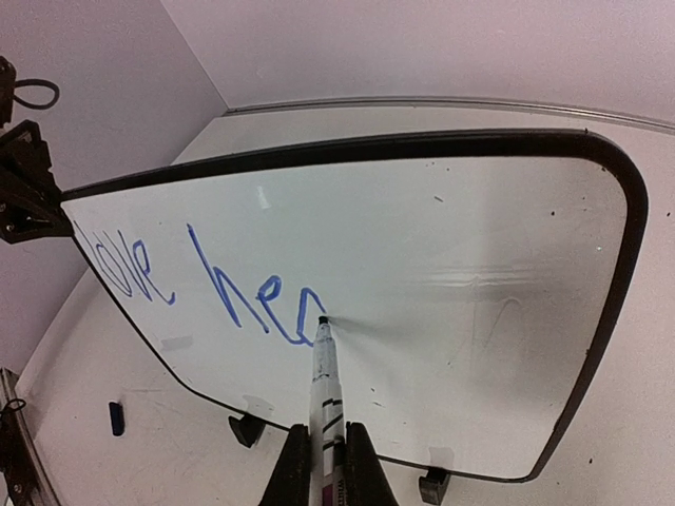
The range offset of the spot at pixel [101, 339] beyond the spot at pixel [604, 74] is 10.9cm.
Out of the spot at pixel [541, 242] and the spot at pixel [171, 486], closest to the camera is the spot at pixel [541, 242].
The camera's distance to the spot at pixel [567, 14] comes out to 30.0cm.
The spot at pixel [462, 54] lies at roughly 42.8cm from the camera.
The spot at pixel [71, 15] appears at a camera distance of 44.3cm.
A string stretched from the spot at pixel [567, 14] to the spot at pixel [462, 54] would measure 16.2cm.
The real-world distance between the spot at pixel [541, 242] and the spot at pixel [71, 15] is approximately 76.9cm.
